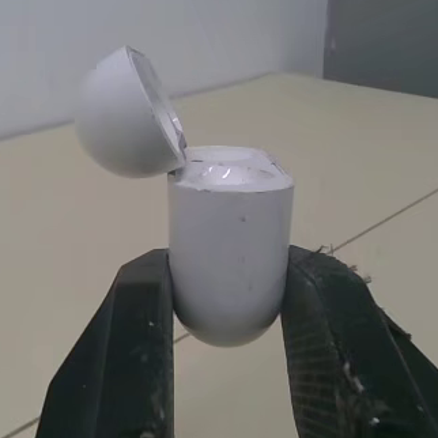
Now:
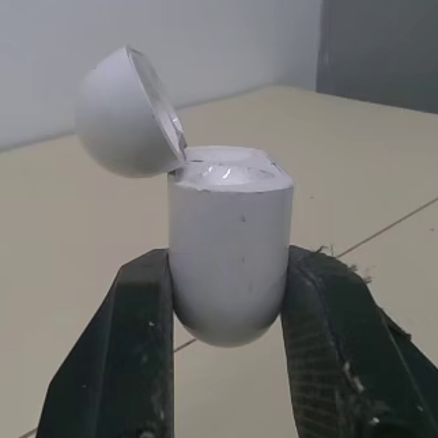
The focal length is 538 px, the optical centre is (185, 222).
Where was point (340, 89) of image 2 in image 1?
[346, 75]
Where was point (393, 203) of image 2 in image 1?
[399, 190]
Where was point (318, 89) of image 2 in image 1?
[325, 75]
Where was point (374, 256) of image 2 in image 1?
[380, 244]
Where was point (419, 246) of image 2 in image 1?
[425, 234]
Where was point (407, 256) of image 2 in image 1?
[413, 244]
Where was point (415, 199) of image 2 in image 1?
[421, 186]
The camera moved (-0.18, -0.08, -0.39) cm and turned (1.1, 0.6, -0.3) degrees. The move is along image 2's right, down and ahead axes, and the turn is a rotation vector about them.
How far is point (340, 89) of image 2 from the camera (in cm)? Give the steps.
Match in image 1: (346, 75)
Lens distortion: small
Corrected for the turn = (346, 75) rotated by (-1.1, -0.6, 0.3) degrees = (340, 87)
Disparity in y = 87 - 89 = -2 px, too small to triangulate
Depth by eye: about 89.8 cm
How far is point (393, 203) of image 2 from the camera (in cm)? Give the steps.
Match in image 1: (399, 190)
Lens distortion: small
Corrected for the turn = (399, 190) rotated by (-1.1, -0.6, 0.3) degrees = (392, 202)
Disparity in x = 392 - 393 = -1 px, too small to triangulate
Depth by eye: about 43.4 cm
